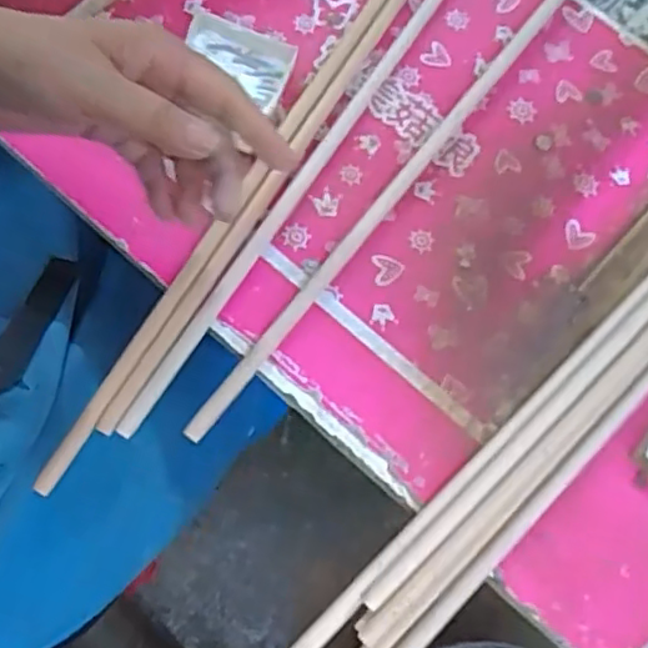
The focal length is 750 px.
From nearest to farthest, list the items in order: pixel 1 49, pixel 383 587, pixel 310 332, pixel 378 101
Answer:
1. pixel 1 49
2. pixel 383 587
3. pixel 310 332
4. pixel 378 101

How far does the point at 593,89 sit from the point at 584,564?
30.4 cm

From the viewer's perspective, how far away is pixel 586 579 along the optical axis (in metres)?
0.42

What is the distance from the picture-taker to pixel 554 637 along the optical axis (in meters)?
0.41

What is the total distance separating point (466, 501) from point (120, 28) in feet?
0.98

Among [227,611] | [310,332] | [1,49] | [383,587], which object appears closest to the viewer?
[1,49]

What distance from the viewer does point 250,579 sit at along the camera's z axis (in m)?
1.02

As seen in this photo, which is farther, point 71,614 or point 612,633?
point 71,614

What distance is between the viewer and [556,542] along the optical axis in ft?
1.40

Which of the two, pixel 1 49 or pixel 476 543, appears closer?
pixel 1 49

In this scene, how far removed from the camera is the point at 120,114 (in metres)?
0.34

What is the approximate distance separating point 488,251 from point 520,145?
0.08 m

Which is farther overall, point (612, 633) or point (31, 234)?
point (31, 234)

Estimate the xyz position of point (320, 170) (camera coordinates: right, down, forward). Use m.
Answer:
(-0.003, -0.098, 0.469)

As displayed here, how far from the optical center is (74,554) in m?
0.46

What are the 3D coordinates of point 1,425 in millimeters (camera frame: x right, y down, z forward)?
(-181, 56, 408)

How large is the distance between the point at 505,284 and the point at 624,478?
5.04 inches

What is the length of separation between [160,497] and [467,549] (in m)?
0.20

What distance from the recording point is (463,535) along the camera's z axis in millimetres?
403

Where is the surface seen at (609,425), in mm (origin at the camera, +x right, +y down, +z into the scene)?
(159, 56, 437)

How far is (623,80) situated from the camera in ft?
1.70

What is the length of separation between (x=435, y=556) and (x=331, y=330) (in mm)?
136

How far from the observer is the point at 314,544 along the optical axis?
40.58 inches
